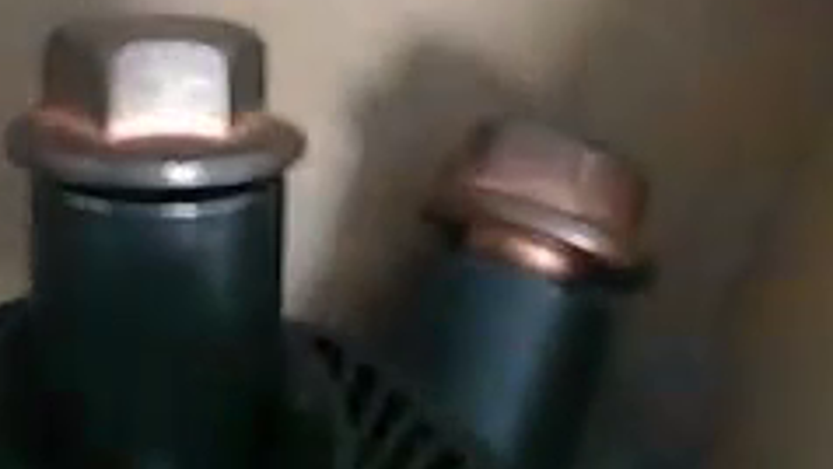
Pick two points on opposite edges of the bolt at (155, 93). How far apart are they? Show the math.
Physical span ≈ 1.3 cm
Edges: (155, 15), (155, 190)
Apparent span = 190 − 15 = 175 px
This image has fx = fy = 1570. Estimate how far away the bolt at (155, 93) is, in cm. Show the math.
Distance = focal length × physical span / apparent span = 1570 × 1.3 / 175 = 11.7 cm
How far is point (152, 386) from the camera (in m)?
0.113
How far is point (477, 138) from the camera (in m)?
0.147
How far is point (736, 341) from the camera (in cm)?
15.8
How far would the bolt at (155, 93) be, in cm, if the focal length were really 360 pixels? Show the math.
Distance = focal length × physical span / apparent span = 360 × 1.3 / 175 = 2.7 cm
